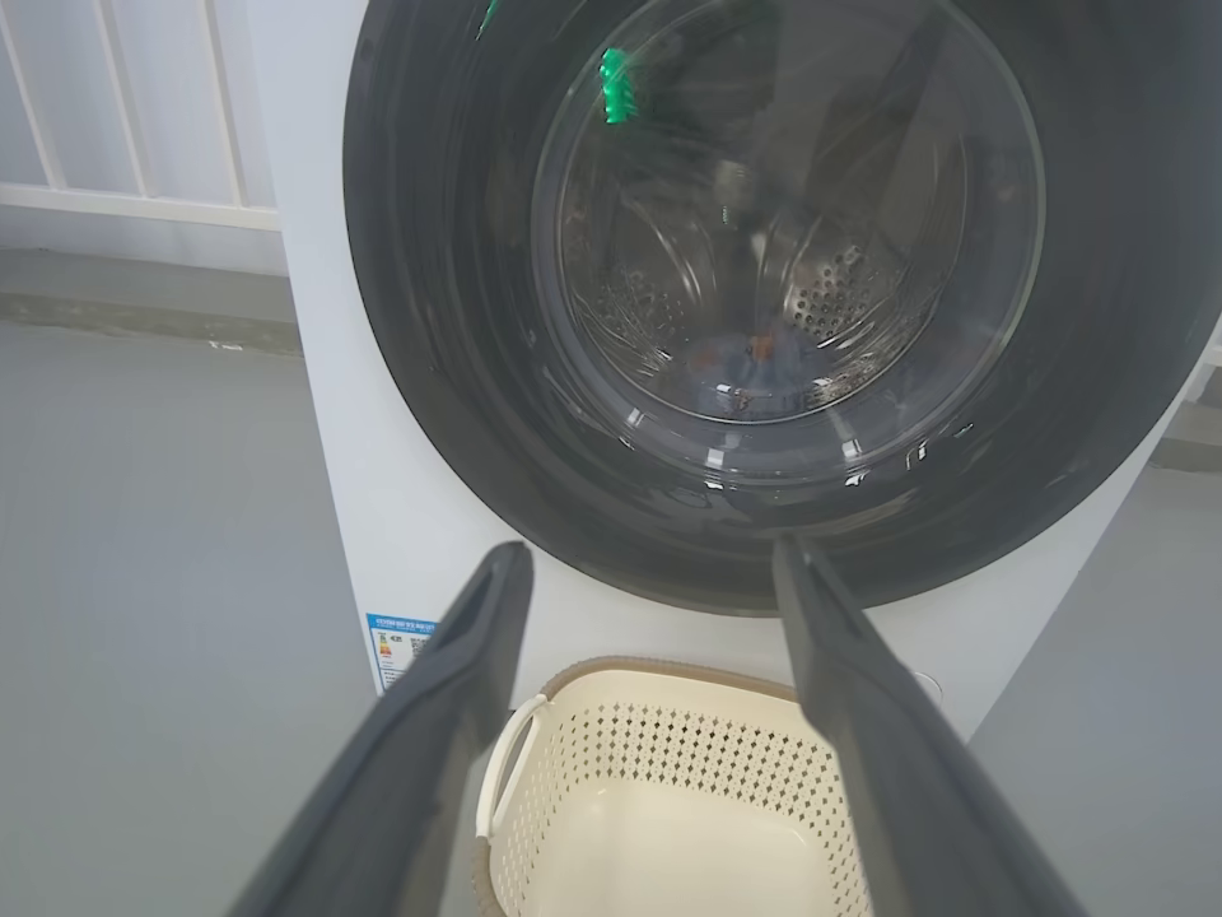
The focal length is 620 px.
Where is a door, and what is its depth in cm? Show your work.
Pixel: (430, 254)
Edges: (365, 308), (1218, 308)
Span in the image = 1218 - 365 = 853 px
Physical span ~ 46.1 cm
Distance = focal length * physical span / span in the image = 620 * 46.1 / 853 = 33.5 cm
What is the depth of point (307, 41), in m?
0.31
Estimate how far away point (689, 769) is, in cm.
53.6
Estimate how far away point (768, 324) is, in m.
0.41
